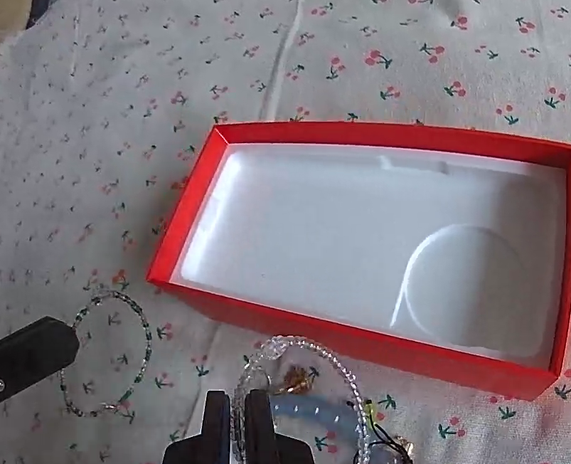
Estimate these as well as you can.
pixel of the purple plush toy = not found
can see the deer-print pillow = no
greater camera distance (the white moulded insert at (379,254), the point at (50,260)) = point at (50,260)
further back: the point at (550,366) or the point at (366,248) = point at (366,248)
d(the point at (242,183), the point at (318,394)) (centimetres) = 11.1
